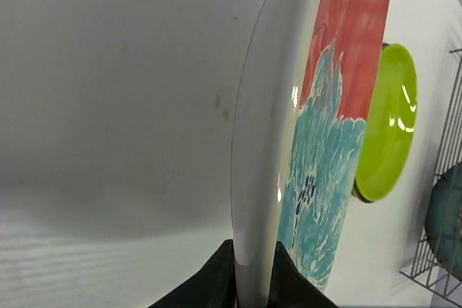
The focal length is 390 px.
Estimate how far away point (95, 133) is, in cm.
17.7
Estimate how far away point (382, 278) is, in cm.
57.1
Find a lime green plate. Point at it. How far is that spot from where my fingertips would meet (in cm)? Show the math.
Where the fingertips would meet: pixel (253, 248), depth ~ 14.9 cm
Lime green plate: pixel (393, 105), depth ~ 40.4 cm
Ahead = object depth - fingertip depth = 40.4 - 14.9 = 25.5 cm
Right of the fingertips ~ 13.5 cm
Down from the fingertips ~ -12.0 cm
Distance = sqrt(ahead**2 + right**2 + down**2) = sqrt(25.5**2 + 13.5**2 + (-12.0)**2) = 31.2 cm
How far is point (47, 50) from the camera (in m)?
0.154
